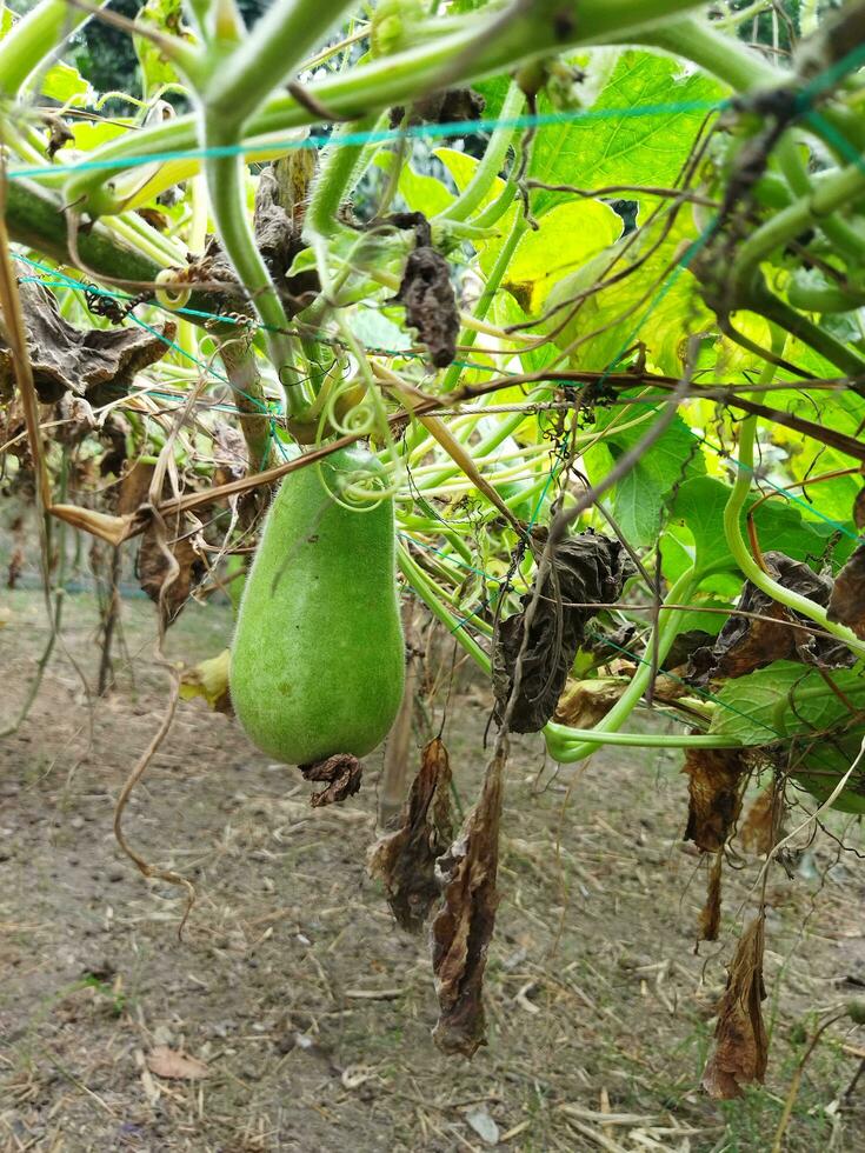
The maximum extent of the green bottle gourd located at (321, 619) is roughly 20.2 centimeters.
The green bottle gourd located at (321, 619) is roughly 10.3 centimeters across.
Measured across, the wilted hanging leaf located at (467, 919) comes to 3.6 centimeters.
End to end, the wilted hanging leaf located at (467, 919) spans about 20.0 centimeters.
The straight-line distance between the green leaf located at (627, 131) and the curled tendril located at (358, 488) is 28.1 centimeters.
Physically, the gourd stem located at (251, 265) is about 14.9 centimeters in length.
